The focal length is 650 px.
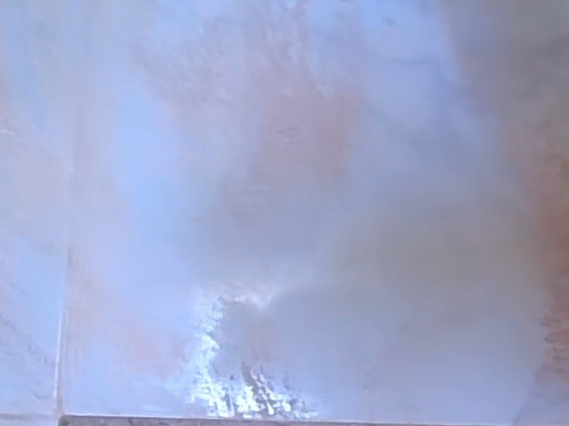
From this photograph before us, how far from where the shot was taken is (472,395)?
46.7 centimetres

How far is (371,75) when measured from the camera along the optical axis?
51.6cm

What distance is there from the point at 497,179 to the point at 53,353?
14.03 inches

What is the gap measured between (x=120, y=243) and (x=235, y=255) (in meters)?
0.086

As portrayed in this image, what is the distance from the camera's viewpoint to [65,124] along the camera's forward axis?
49.0cm

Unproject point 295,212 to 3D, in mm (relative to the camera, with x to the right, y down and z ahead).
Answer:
(8, 0, 491)

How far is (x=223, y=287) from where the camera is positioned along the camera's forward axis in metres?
0.473

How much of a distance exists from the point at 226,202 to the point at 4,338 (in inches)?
7.46

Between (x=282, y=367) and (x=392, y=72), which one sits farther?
(x=392, y=72)

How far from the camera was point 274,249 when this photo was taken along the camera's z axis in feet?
1.586

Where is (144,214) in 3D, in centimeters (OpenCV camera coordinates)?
(-10.5, 0.2, 47.7)

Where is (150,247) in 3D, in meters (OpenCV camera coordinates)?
(-0.100, 0.026, 0.473)

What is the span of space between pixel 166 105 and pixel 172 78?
0.076ft

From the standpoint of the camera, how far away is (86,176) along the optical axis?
48.0 centimetres

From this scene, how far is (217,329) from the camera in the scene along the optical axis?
0.464 metres

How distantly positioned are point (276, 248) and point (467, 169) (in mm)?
160

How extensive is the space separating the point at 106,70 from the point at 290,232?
19.4 centimetres

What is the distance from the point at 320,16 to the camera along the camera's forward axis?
526 mm

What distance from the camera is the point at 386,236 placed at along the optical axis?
1.628 ft

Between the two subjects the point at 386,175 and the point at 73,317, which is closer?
the point at 73,317

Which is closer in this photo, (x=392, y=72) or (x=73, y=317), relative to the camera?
(x=73, y=317)
